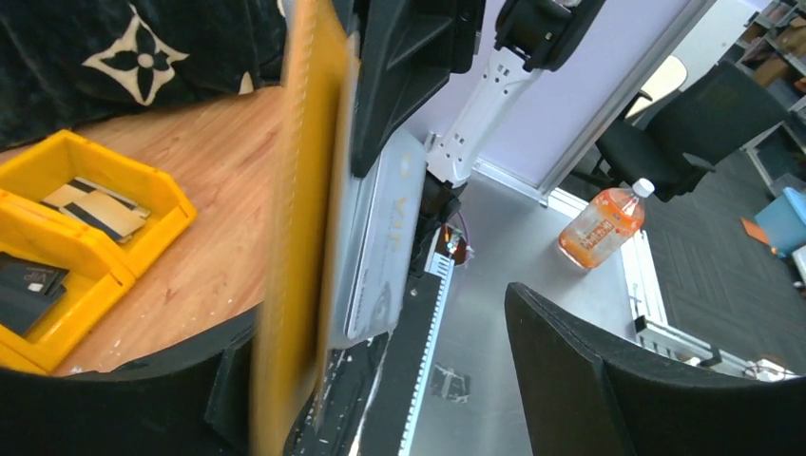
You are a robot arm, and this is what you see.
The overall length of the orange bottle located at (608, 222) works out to 8 inches.
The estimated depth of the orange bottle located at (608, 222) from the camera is 29 inches.
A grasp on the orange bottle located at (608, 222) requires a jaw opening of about 4 inches.
